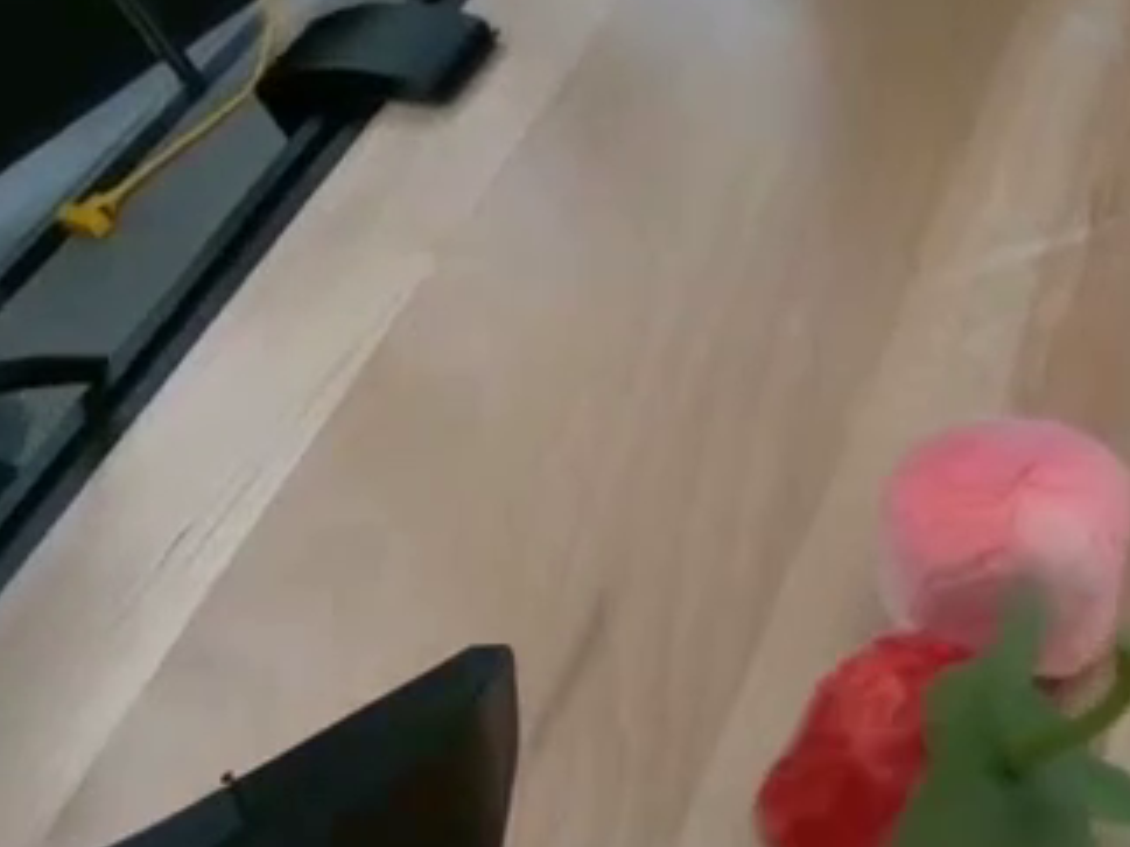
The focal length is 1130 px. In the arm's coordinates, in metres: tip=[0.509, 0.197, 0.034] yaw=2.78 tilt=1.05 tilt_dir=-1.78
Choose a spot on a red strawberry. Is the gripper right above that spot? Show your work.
Red strawberry: pixel (918, 785)
Where the gripper would land: (853, 728)
Error right in the image ≈ 0.006 m
Error up in the image ≈ -0.007 m
Image right, in the arm's axes = (cos(yaw), sin(yaw)) = (cos(2.78), sin(2.78)) = (-0.935, 0.354)
Image up, in the arm's axes = (-sin(yaw), cos(yaw)) = (-0.354, -0.935)
Move = error right * image right + error up * image up = 0.006 * (-0.935, 0.354) + (-0.007) * (-0.354, -0.935) = (-0.003, 0.009) m
Goal = tip + move = (0.509, 0.197) + (-0.003, 0.009) = (0.506, 0.206) m
Distance to move = sqrt((-0.003)^2 + 0.009^2) = 0.009 m
Lined up (within 0.02 m)? 0.009 < 0.02, so yes
